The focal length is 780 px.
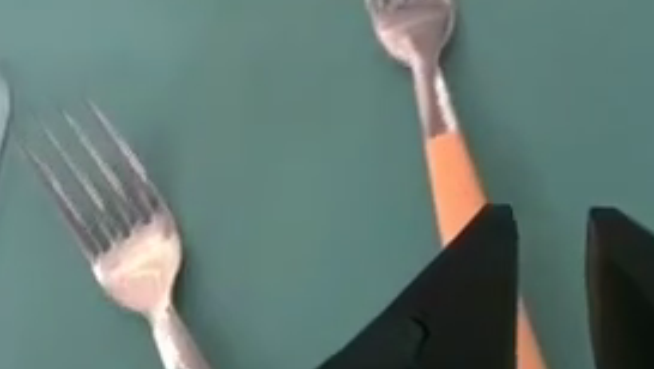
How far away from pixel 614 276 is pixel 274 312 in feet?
0.44

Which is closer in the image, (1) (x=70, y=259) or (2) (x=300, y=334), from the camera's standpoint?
(2) (x=300, y=334)

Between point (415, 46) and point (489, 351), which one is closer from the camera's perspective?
point (489, 351)

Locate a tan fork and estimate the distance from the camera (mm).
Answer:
(437, 132), 208 mm

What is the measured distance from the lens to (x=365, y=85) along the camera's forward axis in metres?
0.22

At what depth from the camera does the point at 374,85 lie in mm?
222

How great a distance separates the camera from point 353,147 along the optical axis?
0.712 feet

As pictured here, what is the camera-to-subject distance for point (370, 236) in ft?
0.68

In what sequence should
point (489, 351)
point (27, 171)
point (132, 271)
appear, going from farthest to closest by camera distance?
point (27, 171) → point (132, 271) → point (489, 351)

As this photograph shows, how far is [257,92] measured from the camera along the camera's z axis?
0.23m

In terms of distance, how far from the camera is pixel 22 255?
0.773 ft

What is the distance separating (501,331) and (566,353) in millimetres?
120

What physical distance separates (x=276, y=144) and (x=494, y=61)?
0.215 ft

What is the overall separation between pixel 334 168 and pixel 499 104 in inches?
1.91

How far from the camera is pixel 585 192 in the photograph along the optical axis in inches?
7.54

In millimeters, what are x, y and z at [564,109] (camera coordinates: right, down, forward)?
(64, -20, 201)

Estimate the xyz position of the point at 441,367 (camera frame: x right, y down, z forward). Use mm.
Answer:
(9, 15, 63)

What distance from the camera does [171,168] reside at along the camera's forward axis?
23.2cm
